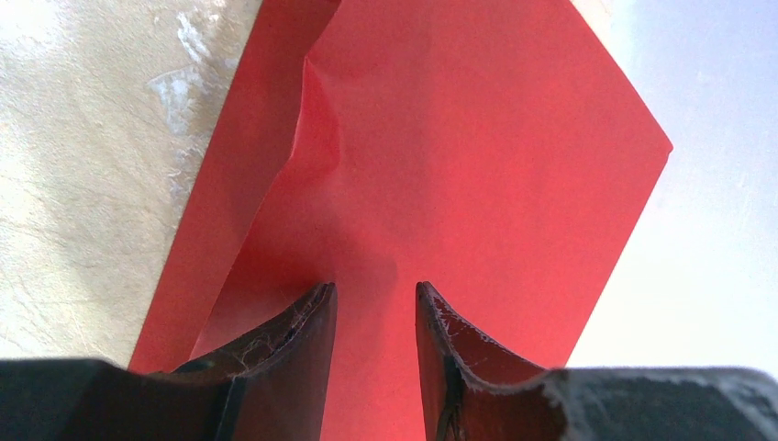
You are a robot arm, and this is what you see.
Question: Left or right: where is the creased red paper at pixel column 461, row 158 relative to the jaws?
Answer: Right

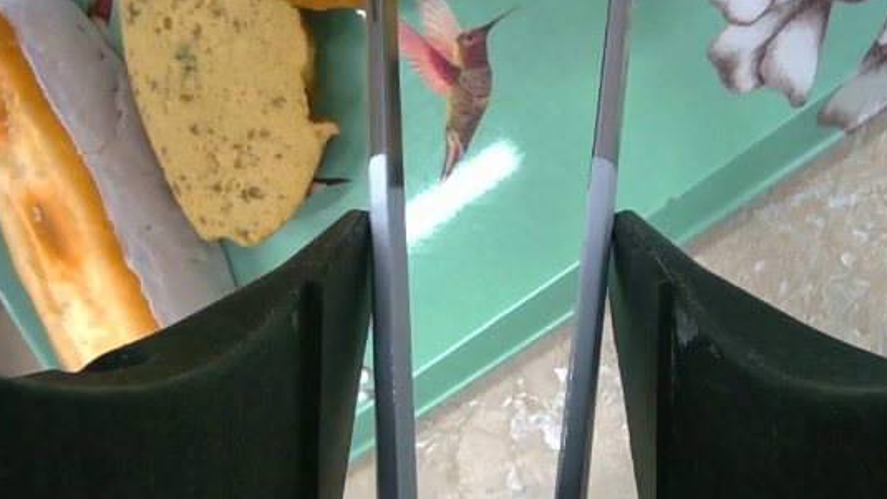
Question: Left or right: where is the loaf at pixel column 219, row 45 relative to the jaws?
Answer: Left

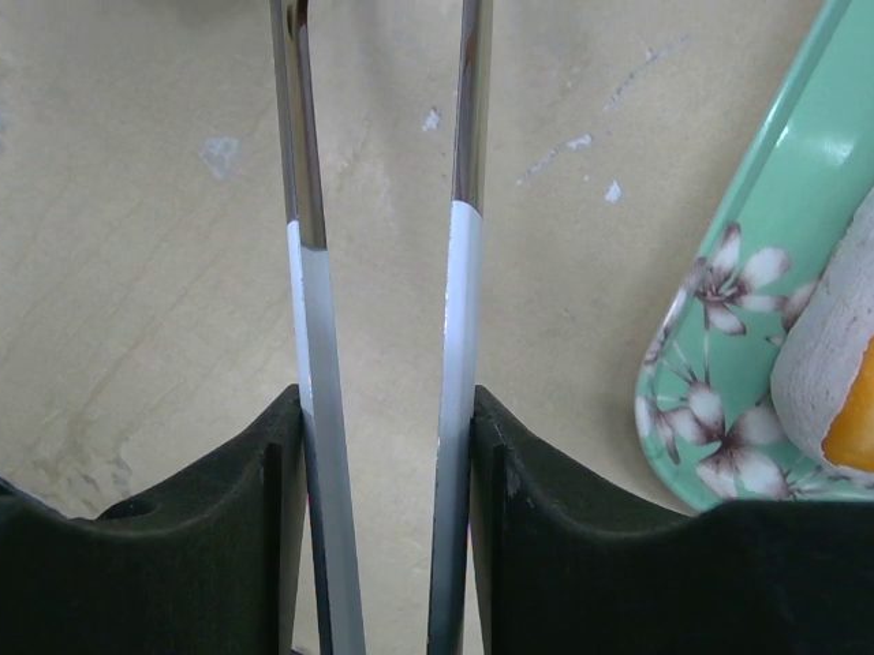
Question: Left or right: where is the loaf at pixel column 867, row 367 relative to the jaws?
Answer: Right

